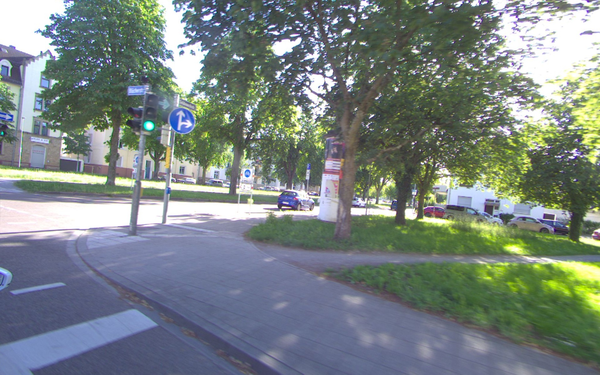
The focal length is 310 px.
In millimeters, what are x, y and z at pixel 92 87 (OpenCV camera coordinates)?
(-13065, -6551, 19289)

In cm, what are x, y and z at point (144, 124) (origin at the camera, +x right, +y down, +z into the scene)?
(-344, -150, 676)

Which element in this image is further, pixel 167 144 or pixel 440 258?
pixel 167 144

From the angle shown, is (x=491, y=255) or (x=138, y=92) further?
(x=491, y=255)

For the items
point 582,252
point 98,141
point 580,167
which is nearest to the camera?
point 582,252

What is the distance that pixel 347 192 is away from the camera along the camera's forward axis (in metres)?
8.49

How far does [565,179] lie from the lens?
21257 mm

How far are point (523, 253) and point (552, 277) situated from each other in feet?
18.2

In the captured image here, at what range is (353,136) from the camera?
7.86 meters

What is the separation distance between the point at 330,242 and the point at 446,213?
28913mm

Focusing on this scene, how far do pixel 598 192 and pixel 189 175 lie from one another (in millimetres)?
68734

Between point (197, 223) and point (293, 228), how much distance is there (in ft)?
10.3

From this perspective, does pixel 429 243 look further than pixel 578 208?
No

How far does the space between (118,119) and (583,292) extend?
2299 cm

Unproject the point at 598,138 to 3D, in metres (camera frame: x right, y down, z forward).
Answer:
(7.38, -1.36, 7.67)

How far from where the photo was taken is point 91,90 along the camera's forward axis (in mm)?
16194

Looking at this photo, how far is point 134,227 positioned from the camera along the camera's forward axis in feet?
22.7

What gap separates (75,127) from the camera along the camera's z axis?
1730 centimetres

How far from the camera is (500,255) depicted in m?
10.2

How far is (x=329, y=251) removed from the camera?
7.34 meters

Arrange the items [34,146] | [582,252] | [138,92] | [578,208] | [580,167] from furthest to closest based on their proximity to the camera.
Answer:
[34,146] > [578,208] > [580,167] > [582,252] > [138,92]

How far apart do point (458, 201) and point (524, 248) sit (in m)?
34.0

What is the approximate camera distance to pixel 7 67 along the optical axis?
43.2 m
